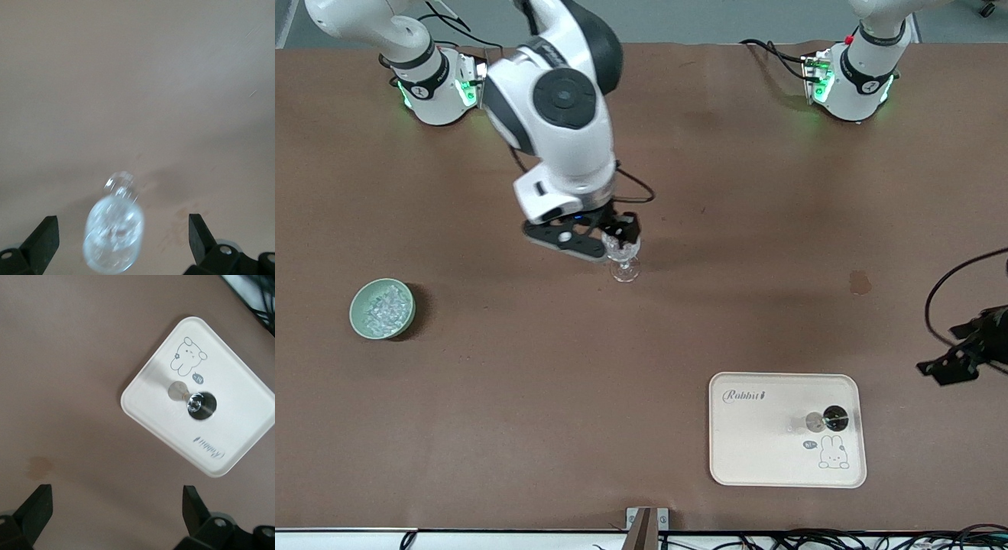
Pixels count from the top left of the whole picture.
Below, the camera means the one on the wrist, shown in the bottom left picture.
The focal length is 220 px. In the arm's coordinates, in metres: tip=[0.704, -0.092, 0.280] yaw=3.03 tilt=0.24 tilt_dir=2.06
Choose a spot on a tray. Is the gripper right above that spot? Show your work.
Tray: at (244, 441)
Where the gripper would land: (105, 406)
Offset right in the image ≈ 0.307 m
Offset up in the image ≈ -0.099 m
Image right, in the arm's axes = (cos(yaw), sin(yaw)) = (cos(3.03), sin(3.03)) = (-0.994, 0.111)
Image up, in the arm's axes = (-sin(yaw), cos(yaw)) = (-0.111, -0.994)
Move = offset right × image right + offset up × image up = 0.307 × (-0.994, 0.111) + (-0.099) × (-0.111, -0.994) = (-0.294, 0.132) m
Target = tip + move = (0.704, -0.092) + (-0.294, 0.132) = (0.410, 0.040) m
Distance to move = √((-0.294)² + 0.132²) = 0.322 m
Lined up (within 0.02 m)? 0.322 ≥ 0.02, so no
